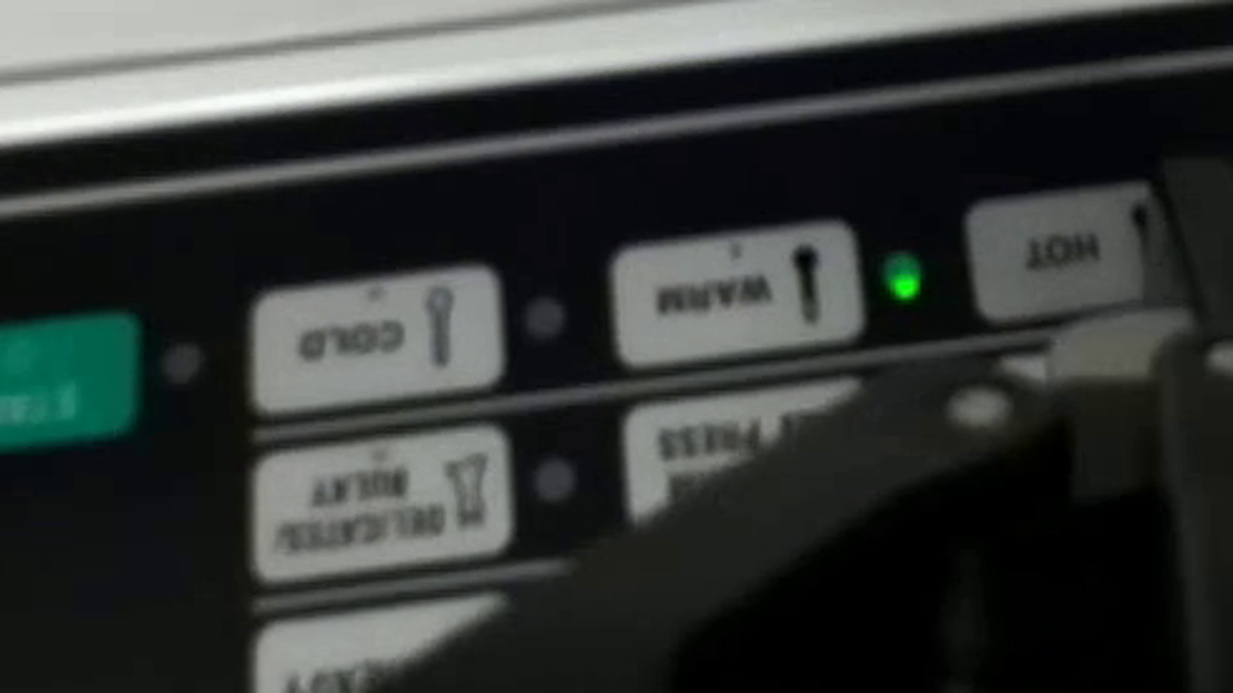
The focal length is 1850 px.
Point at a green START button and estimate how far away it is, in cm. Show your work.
Pixel: (23, 384)
Endpoints: (2, 327), (18, 449)
Span in the image = sqrt((18 - 2)^2 + (449 - 327)^2) = 123 px
Physical span: about 1.2 cm
Distance from the camera = focal length * physical span / span in the image = 1850 * 1.2 / 123 = 18.0 cm
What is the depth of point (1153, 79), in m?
0.181
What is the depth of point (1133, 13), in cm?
18.4
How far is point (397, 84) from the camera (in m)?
0.182
